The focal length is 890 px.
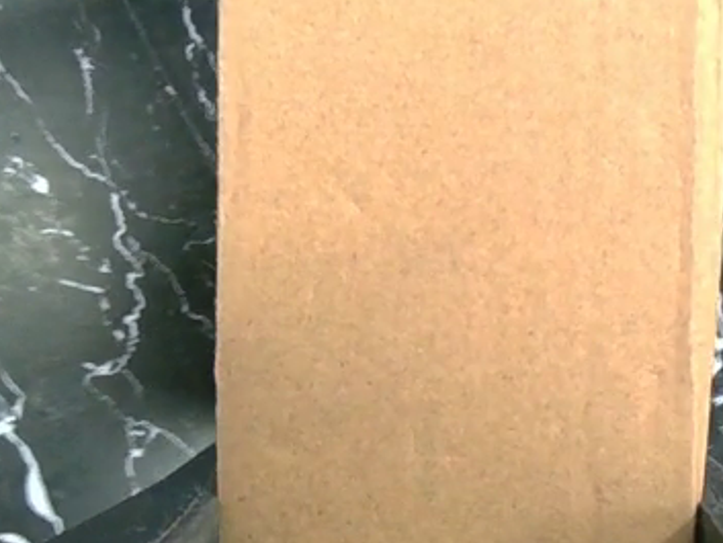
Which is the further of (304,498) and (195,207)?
(195,207)

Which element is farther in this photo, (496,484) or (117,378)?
(117,378)

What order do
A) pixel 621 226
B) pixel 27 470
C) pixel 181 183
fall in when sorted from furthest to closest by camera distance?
pixel 181 183
pixel 27 470
pixel 621 226

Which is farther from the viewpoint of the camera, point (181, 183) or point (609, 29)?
point (181, 183)

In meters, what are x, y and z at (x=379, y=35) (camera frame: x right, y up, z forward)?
(0.002, 0.026, 0.101)

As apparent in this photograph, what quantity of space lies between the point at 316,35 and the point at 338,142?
12 millimetres

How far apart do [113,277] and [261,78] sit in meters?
0.309

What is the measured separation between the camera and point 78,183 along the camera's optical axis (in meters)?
0.396

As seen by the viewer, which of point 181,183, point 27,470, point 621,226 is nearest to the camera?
point 621,226

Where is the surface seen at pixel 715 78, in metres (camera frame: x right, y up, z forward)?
(0.040, 0.022, 0.097)

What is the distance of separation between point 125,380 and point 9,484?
0.062 meters

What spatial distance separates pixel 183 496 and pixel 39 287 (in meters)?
0.303

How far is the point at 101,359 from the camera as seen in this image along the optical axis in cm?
39.2

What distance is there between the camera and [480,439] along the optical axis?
0.324ft

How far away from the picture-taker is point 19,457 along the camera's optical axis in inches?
14.95

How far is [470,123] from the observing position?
3.92 inches

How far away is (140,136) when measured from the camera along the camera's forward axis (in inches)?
15.96

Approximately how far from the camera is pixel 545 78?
0.098 m

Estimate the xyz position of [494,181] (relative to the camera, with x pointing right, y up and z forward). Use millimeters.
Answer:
(15, 10, 99)

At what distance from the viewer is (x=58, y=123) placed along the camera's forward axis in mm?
396

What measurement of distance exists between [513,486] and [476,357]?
15 millimetres

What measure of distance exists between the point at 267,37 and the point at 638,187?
0.147 ft

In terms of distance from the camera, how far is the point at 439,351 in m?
0.099
